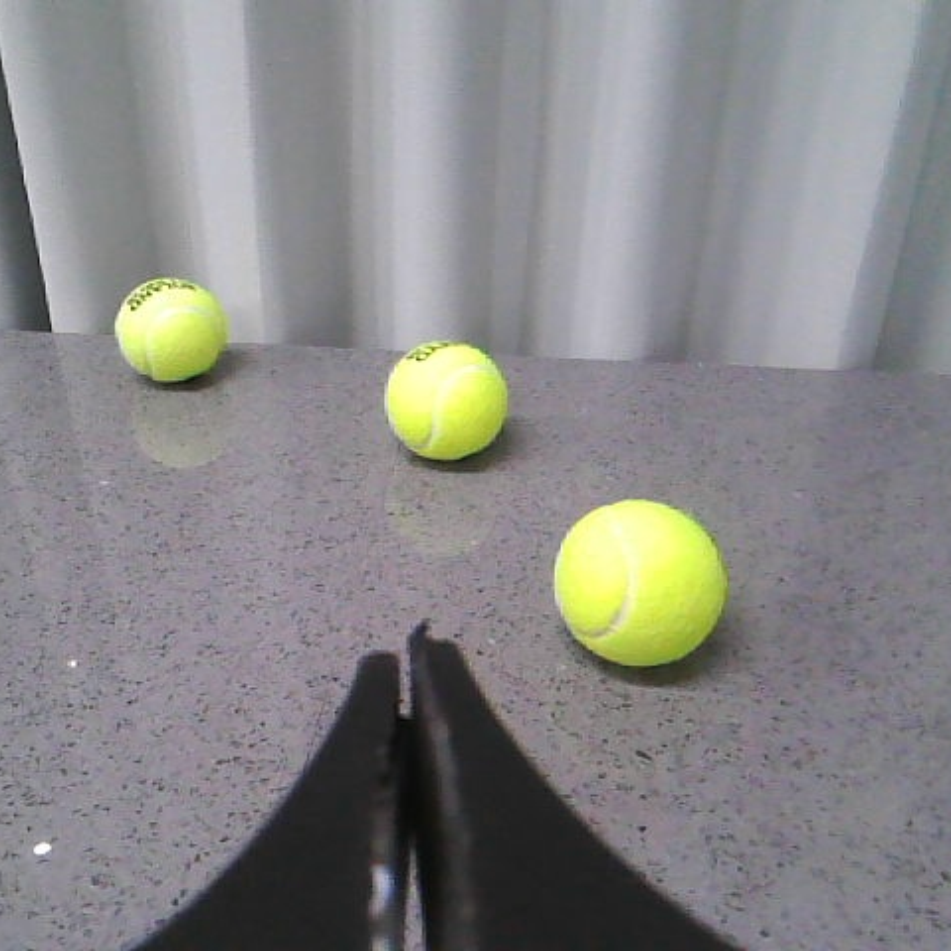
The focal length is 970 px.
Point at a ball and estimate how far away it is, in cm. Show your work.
Position in the image: (638, 579)
Edges: (553, 583), (728, 583)
Apparent span = 728 - 553 = 175 px
True span ≈ 6.7 cm
Depth = focal length · true span / apparent span = 970 · 6.7 / 175 = 37.1 cm
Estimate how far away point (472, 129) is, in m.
0.621
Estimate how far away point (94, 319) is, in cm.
71.8
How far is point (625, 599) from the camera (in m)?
0.366
